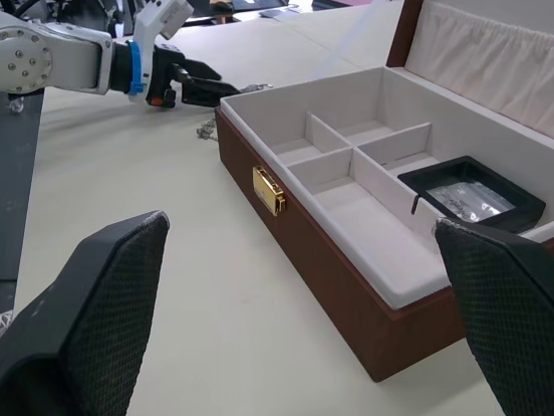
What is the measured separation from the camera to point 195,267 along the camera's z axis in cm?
24.6

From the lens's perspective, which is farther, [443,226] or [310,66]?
[310,66]

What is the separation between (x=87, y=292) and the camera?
6.2 centimetres

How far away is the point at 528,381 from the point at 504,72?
10.96 inches

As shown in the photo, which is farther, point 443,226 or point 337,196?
point 337,196

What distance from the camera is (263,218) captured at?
276 mm

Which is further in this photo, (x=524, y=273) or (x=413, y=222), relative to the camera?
(x=413, y=222)

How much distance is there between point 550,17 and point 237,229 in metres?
0.254

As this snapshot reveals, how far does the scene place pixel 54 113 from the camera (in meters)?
0.424

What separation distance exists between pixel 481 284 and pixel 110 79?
0.394 metres

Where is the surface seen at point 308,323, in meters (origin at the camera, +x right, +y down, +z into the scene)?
(0.017, 0.063, 0.214)

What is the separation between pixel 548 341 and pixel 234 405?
5.85 inches

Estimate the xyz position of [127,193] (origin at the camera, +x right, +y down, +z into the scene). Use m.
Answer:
(-0.119, -0.011, 0.308)

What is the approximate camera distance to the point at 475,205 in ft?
0.863

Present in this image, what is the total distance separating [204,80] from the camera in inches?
15.82

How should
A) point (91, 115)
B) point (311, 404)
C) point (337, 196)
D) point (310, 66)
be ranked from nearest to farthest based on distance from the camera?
point (311, 404) < point (337, 196) < point (91, 115) < point (310, 66)

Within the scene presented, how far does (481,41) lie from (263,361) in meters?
0.281

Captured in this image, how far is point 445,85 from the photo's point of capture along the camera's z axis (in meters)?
0.330

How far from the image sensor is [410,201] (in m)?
0.252

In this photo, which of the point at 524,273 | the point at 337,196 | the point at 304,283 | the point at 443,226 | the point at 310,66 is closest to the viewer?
the point at 524,273

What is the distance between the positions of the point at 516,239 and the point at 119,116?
0.416m

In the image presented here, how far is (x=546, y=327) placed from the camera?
0.213 feet

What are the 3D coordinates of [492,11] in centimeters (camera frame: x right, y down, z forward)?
(16.2, -14.8, 28.8)
